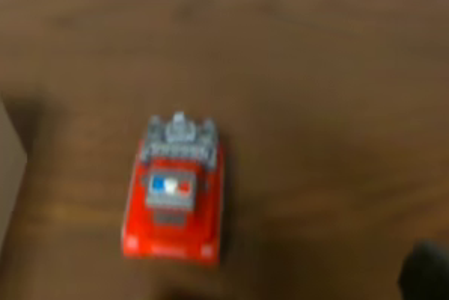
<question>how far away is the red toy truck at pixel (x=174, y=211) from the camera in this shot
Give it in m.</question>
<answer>Around 0.308 m.</answer>
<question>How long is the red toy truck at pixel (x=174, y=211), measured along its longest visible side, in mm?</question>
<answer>It's 101 mm long.</answer>
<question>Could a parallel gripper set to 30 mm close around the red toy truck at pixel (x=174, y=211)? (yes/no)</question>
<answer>No.</answer>
